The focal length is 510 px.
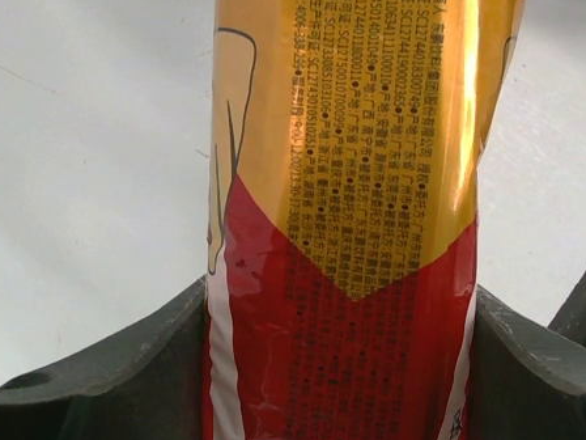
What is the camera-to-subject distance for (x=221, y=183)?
0.096 metres

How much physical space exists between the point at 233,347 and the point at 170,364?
0.041ft

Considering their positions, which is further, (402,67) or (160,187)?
(160,187)

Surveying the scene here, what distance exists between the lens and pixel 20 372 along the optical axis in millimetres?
338

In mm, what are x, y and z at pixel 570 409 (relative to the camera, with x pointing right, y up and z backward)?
(35, -24, -61)

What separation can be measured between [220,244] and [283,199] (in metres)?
0.016

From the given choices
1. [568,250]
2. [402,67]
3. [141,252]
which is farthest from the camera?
[141,252]

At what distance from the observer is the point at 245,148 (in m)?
0.091

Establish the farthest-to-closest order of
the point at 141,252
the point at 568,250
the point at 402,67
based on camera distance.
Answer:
the point at 141,252 > the point at 568,250 > the point at 402,67

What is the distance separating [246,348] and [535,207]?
249 mm

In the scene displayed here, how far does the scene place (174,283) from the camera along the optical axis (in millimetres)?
326

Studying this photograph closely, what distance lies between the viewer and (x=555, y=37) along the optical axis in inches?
11.78

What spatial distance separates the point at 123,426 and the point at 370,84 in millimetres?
67

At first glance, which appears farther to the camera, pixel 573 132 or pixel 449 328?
pixel 573 132

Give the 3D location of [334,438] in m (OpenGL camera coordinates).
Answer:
(0.008, -0.043, -0.101)

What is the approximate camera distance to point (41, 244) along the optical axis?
34.4cm

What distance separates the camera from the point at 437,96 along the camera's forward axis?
83 mm

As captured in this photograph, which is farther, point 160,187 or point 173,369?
point 160,187

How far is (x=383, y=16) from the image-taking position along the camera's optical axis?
8.3 cm

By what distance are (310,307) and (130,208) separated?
0.868ft

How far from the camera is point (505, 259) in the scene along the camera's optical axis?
0.293m

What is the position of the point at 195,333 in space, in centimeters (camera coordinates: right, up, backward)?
(-2.1, -2.5, -11.5)

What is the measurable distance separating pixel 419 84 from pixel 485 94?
0.042 feet
